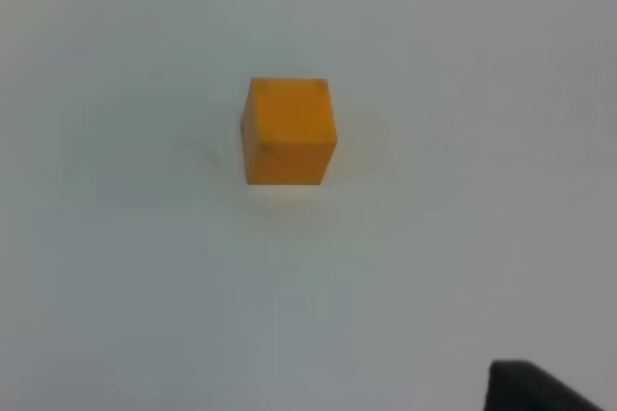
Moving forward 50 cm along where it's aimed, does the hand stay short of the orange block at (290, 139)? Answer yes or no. No.
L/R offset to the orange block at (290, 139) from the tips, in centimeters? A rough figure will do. 3 cm to the right, approximately.
